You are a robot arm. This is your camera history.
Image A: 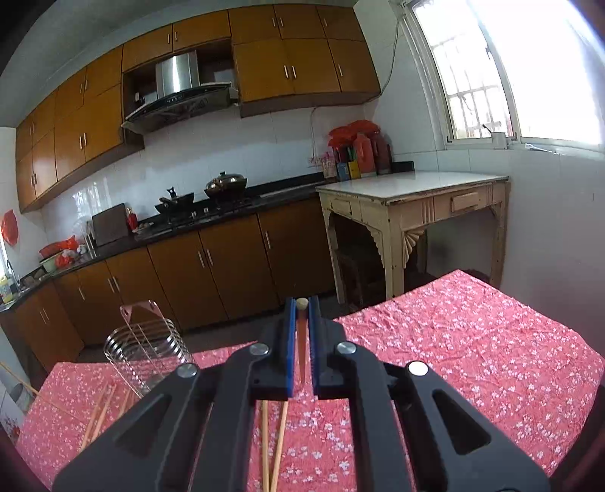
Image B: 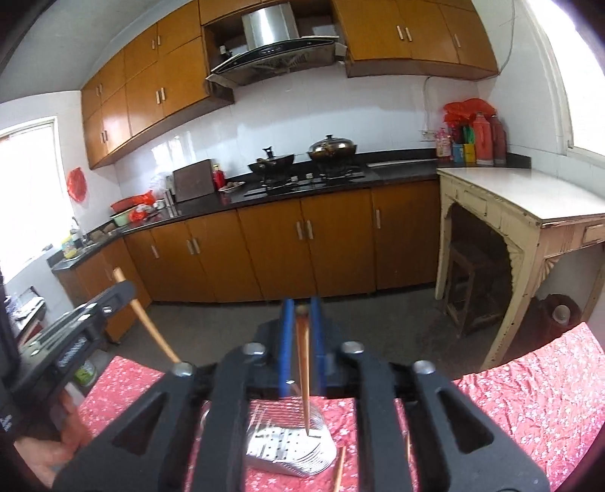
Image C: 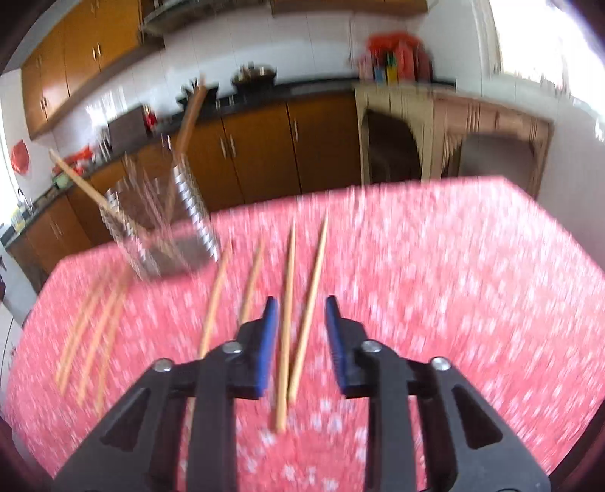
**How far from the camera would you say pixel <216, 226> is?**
0.37 meters

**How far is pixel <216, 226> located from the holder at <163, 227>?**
0.13 meters

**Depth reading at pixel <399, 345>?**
0.18 meters

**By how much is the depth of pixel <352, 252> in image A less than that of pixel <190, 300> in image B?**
0.47 meters

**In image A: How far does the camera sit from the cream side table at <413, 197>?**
0.66 meters

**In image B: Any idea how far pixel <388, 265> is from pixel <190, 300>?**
1.50 meters

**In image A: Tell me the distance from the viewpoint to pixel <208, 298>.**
1.44 meters

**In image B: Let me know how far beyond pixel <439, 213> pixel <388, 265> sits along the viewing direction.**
0.20 meters

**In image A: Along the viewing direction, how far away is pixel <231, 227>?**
1.35 meters

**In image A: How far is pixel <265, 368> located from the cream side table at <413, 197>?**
0.72 meters

